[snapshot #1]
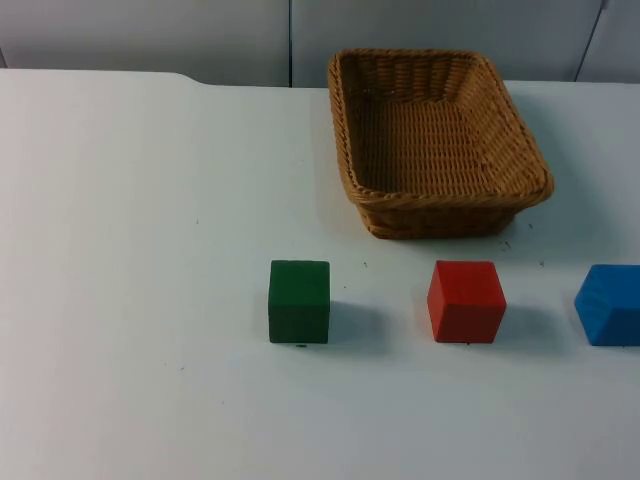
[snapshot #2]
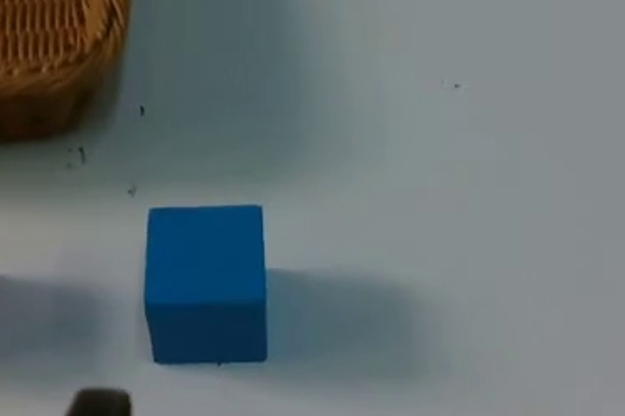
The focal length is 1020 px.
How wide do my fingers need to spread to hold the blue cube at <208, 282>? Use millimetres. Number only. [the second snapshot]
50

